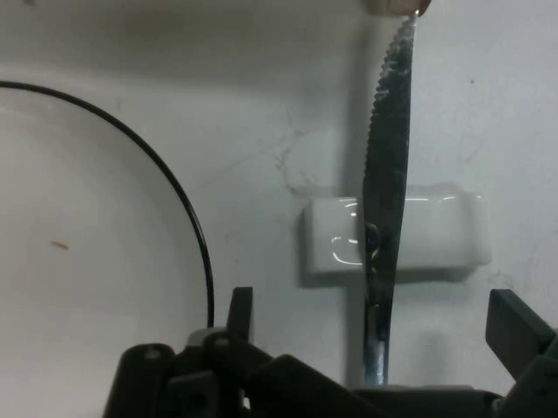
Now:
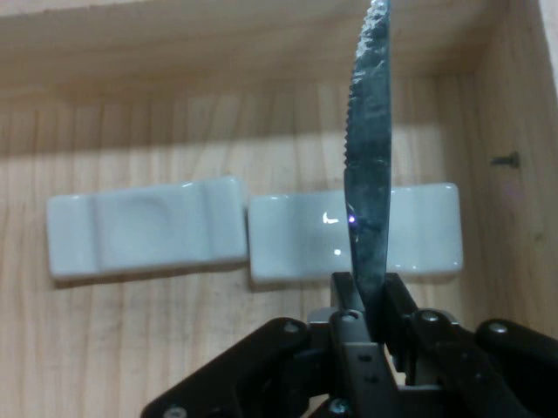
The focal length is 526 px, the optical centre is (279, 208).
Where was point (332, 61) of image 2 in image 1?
out of view
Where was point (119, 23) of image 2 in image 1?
out of view
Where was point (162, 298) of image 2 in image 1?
out of view
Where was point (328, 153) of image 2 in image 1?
out of view
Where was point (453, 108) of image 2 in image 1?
out of view
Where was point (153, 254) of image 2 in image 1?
out of view
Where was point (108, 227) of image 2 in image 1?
out of view
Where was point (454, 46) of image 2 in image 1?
out of view
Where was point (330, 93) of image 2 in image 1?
out of view
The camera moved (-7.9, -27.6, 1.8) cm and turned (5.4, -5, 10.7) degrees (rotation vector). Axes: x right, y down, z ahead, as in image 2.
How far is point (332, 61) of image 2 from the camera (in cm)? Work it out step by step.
Same point in image 1: out of view, so can't triangulate
Depth by eye: about 27.0 cm
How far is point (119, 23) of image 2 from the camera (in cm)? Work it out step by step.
Same point in image 1: out of view, so can't triangulate
Depth by eye: about 23.4 cm
